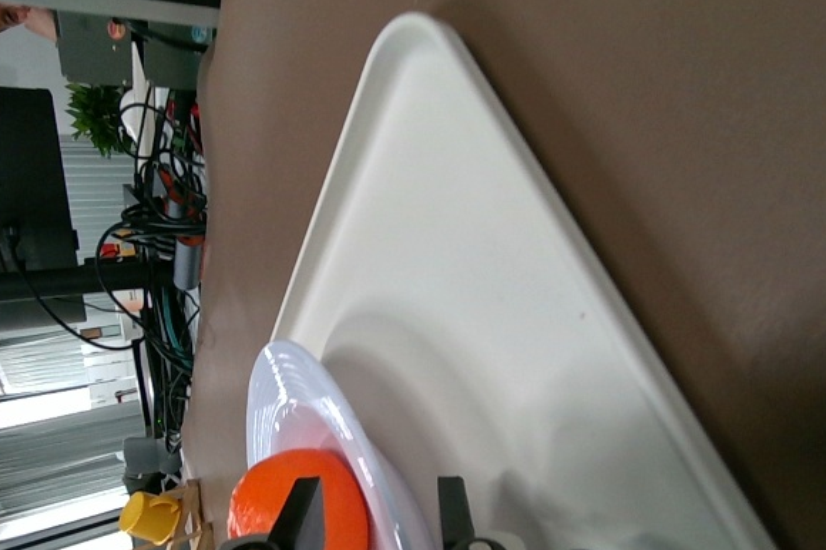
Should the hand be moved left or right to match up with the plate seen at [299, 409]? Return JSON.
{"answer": "left"}

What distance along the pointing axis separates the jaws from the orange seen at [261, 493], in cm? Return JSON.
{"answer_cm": 7.0}

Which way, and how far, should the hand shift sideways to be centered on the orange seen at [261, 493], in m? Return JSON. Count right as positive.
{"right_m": -0.055}

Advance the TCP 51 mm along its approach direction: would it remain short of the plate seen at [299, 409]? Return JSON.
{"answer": true}

